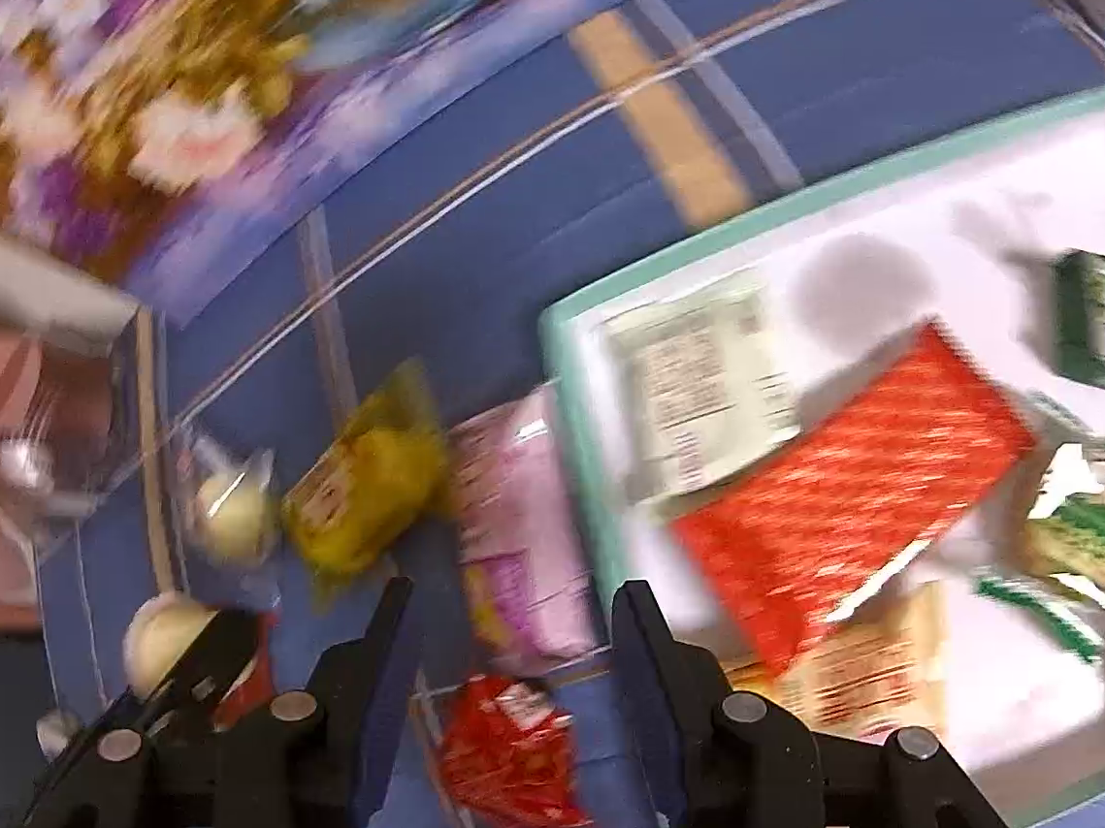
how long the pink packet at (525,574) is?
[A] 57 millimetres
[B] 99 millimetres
[B]
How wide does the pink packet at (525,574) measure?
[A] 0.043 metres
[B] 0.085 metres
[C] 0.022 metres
[A]
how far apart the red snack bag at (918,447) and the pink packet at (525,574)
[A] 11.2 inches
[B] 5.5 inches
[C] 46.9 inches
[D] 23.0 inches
[B]
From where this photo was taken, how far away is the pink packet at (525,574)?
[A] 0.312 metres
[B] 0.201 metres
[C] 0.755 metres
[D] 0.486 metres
[B]
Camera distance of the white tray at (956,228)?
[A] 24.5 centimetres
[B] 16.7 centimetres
[B]
